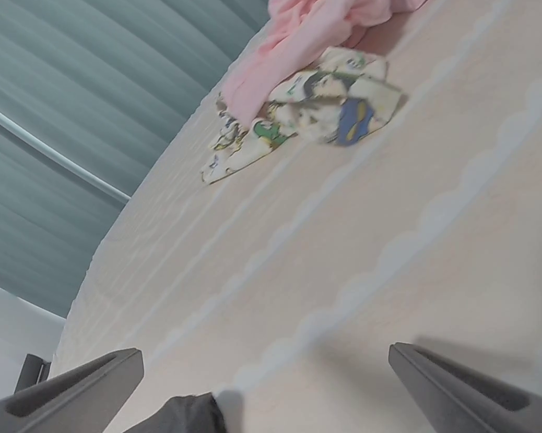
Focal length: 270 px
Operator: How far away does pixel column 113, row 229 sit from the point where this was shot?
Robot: ~120.0 cm
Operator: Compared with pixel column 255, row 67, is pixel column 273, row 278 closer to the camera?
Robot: Yep
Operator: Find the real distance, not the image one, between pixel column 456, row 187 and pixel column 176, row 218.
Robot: ~39.7 cm
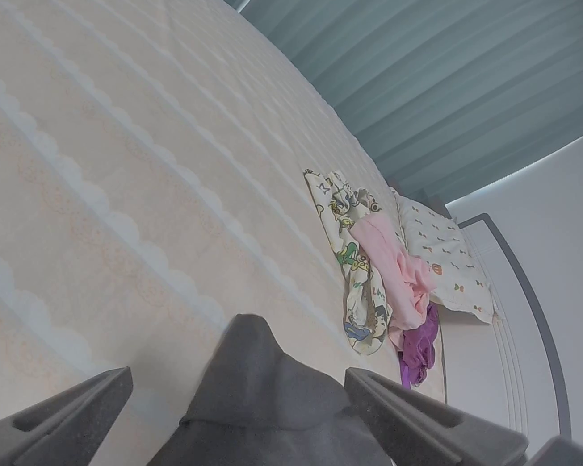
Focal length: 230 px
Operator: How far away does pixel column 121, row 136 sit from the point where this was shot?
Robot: ~15.1 cm
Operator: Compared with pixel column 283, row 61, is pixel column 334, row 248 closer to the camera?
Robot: Yep
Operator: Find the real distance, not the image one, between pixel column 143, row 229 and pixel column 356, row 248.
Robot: ~29.2 cm
